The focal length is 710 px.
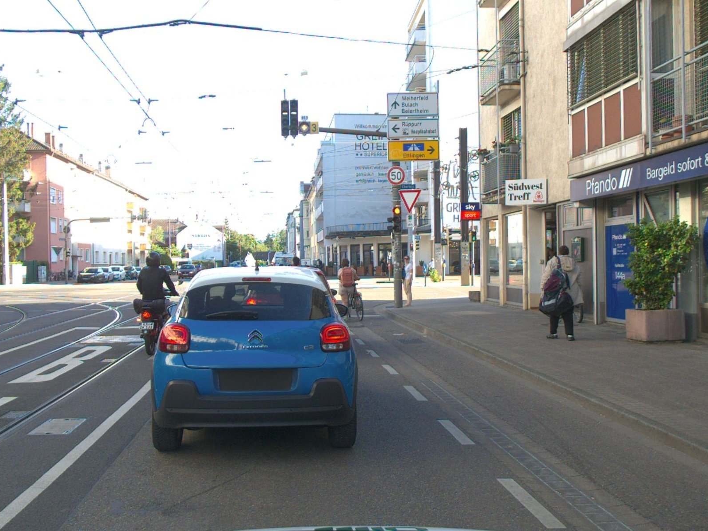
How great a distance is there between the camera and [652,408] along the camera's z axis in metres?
6.94

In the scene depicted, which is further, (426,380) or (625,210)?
(625,210)

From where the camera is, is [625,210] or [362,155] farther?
[362,155]

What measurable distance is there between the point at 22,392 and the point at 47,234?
212 ft

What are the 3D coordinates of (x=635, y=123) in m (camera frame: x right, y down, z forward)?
(4.80, -2.31, 12.31)

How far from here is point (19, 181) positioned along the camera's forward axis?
66.1 m

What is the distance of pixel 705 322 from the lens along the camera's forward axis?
38.1ft

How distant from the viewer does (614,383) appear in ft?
27.1

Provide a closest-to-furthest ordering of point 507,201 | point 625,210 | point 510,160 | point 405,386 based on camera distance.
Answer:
point 405,386
point 625,210
point 507,201
point 510,160

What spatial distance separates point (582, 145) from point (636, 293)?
12.1ft

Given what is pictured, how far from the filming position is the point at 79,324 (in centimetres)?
1790

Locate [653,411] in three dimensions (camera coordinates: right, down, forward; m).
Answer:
(2.83, 1.32, 6.85)

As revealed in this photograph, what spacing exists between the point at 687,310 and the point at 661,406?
521 centimetres

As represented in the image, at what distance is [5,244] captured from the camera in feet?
190

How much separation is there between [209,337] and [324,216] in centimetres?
6871

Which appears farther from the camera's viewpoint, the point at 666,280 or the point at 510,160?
the point at 510,160

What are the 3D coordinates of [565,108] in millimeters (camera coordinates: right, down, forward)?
(4888, -3459, 16668)

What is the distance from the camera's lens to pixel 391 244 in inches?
2736

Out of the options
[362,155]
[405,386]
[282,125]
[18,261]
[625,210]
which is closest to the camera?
[405,386]

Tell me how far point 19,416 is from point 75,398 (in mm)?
1028

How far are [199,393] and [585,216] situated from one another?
12.4 meters

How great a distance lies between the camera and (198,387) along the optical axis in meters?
5.44

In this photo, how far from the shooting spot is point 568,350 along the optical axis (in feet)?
36.3
